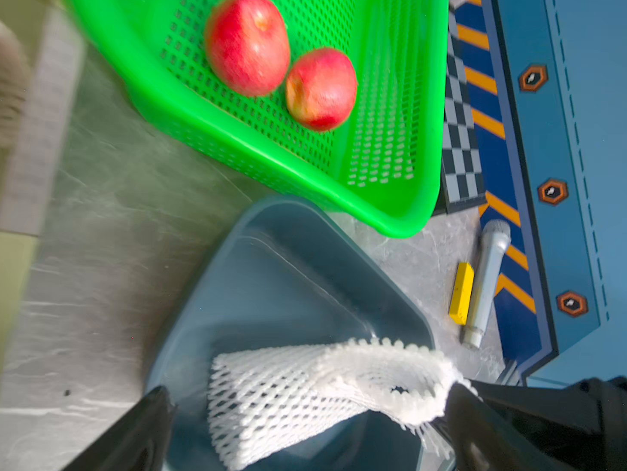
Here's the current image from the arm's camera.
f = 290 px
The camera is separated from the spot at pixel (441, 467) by 391 millimetres.
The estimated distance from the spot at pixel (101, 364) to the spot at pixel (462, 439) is 187 millimetres.
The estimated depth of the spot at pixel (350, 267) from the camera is 247 millimetres.
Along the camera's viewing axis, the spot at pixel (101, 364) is 166 millimetres out.
